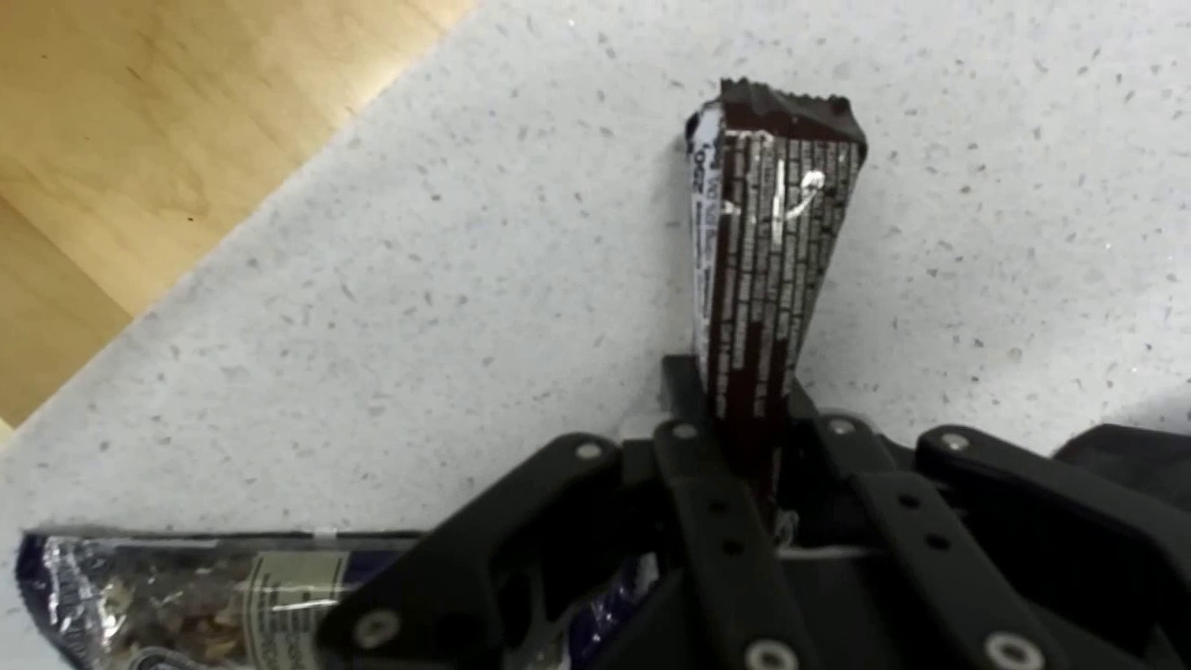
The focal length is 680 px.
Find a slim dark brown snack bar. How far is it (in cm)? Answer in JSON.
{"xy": [775, 142], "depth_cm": 12.0}
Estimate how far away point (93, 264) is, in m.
0.317
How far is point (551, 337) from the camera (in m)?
0.168
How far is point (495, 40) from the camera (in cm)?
14.8
